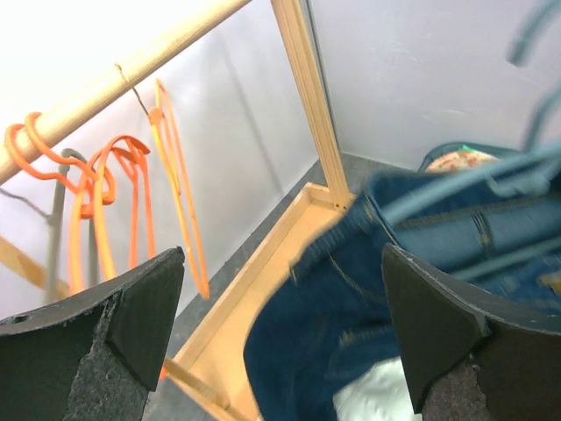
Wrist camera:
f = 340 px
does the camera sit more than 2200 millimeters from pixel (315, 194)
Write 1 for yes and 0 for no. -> 0
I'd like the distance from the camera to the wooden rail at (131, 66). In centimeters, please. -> 37.2 centimeters
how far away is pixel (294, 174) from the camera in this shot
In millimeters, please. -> 1038 millimeters
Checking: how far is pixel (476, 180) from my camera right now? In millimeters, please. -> 205 millimeters
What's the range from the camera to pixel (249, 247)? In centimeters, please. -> 91.6 centimeters
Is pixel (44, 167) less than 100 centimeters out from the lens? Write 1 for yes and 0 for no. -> 1
